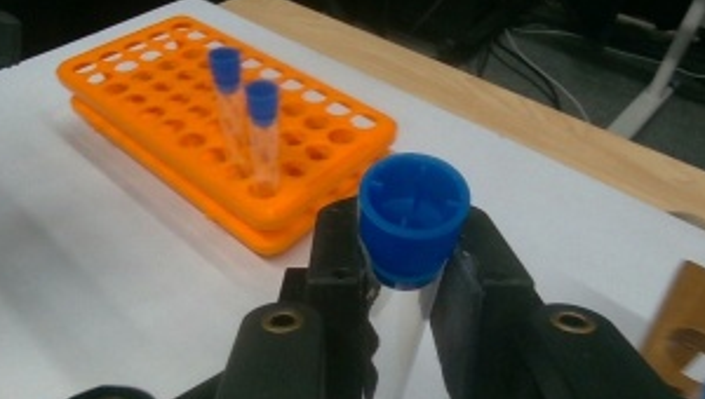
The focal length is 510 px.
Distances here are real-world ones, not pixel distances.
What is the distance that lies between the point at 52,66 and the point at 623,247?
502 mm

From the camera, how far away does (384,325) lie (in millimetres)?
94

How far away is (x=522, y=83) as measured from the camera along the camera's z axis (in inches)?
66.02

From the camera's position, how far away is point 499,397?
3.15 inches

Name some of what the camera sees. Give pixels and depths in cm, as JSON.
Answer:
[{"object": "blue cap", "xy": [410, 242], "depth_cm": 8.0}]

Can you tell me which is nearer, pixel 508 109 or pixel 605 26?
pixel 508 109

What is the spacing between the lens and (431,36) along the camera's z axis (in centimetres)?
164.4

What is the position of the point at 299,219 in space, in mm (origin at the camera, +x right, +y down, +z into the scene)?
(-32, 12, 310)

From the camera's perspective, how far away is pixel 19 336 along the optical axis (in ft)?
0.899

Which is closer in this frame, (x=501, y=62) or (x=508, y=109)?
(x=508, y=109)

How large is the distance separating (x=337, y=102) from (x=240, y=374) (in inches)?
12.42

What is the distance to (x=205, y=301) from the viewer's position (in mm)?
294

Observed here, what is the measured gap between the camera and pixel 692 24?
1.404 m

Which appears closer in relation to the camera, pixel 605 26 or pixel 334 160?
pixel 334 160

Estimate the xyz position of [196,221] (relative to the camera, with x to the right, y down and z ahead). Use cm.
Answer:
(-10.4, 1.5, 33.9)

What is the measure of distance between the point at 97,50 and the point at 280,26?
0.229 m

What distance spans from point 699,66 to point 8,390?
2.044m

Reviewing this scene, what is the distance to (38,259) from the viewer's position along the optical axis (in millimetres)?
313
